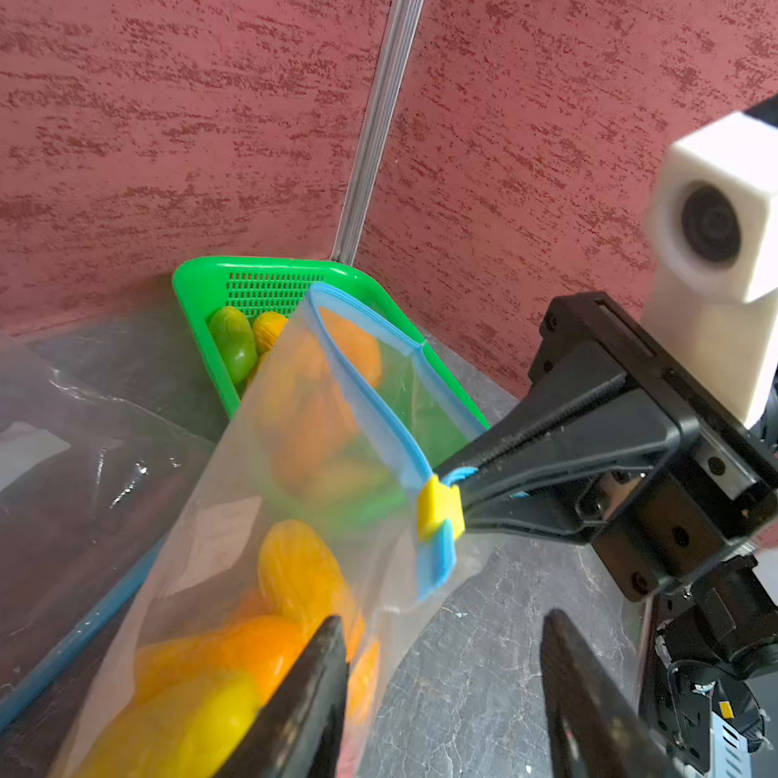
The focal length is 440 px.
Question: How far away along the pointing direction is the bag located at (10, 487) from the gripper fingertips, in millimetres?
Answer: approximately 225 millimetres

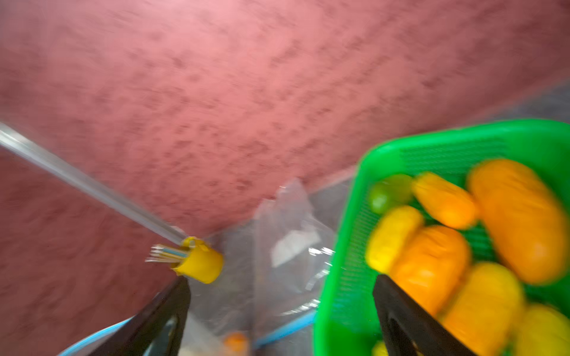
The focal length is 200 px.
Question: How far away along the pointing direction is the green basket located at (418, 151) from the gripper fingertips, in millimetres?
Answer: approximately 280 millimetres

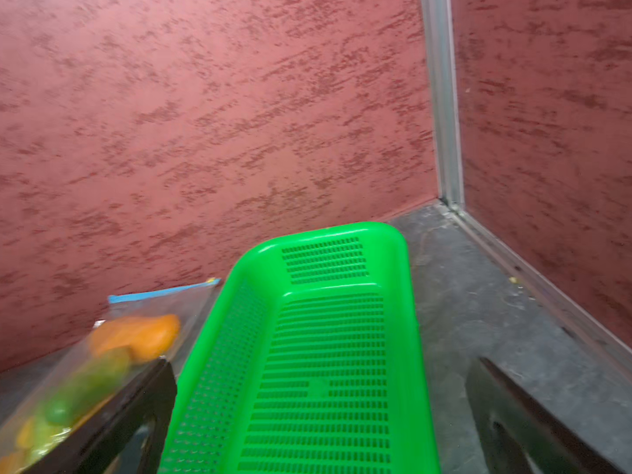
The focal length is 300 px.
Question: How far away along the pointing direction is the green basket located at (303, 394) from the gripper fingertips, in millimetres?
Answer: approximately 174 millimetres

